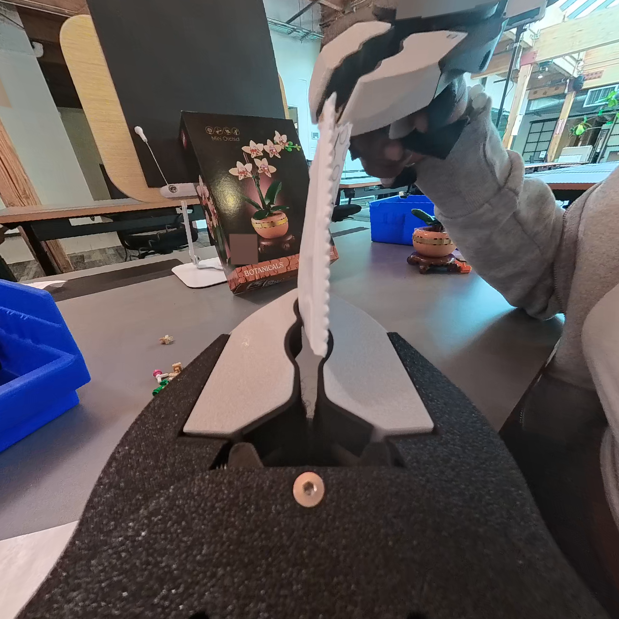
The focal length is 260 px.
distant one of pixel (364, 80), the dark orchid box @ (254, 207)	dark orchid box @ (254, 207)
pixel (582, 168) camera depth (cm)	210.7
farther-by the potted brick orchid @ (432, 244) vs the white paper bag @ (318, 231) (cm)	39.2
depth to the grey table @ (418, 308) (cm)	36.4
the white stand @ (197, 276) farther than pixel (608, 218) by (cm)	30.2
